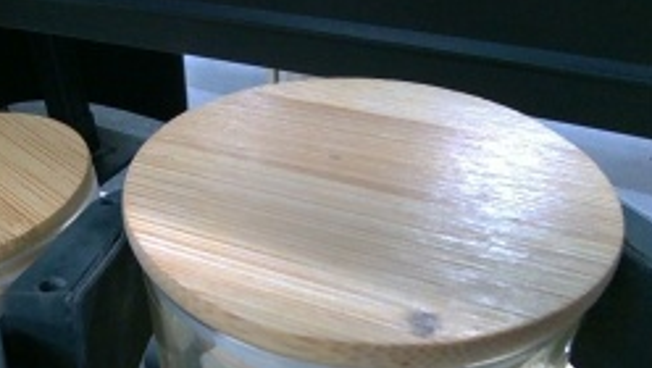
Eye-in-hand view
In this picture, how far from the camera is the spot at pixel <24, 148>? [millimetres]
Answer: 148 mm
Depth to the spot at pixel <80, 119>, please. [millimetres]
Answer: 1428 mm
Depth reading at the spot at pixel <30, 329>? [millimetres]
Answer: 66 mm
